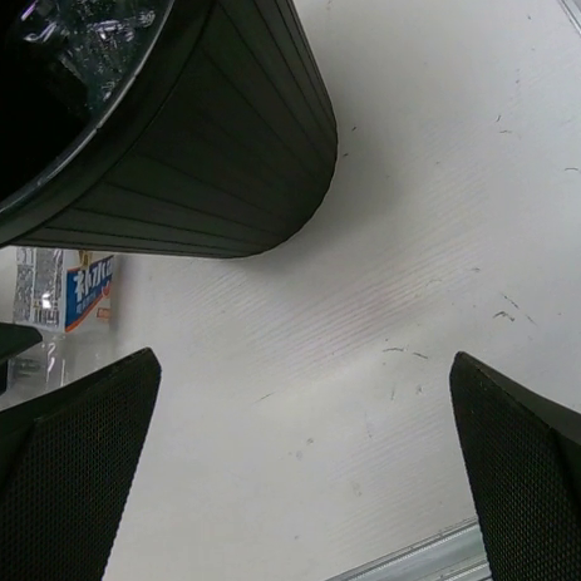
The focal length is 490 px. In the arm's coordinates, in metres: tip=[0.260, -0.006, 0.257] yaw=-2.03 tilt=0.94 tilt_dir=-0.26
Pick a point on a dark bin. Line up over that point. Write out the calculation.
Dark bin: at (205, 157)
Where the gripper would land: (396, 338)
Offset right in the picture ≈ -0.055 m
Offset up in the picture ≈ 0.080 m
Picture right, in the arm's axes = (cos(yaw), sin(yaw)) = (cos(-2.03), sin(-2.03)) = (-0.443, -0.896)
Picture up, in the arm's axes = (-sin(yaw), cos(yaw)) = (0.896, -0.443)
Move = offset right × picture right + offset up × picture up = -0.055 × (-0.443, -0.896) + 0.080 × (0.896, -0.443) = (0.096, 0.014) m
New position = tip + move = (0.260, -0.006) + (0.096, 0.014) = (0.356, 0.008) m
Length of the move = √(0.096² + 0.014²) = 0.097 m
Lined up before the move (within 0.02 m)? 0.097 ≥ 0.02, so no
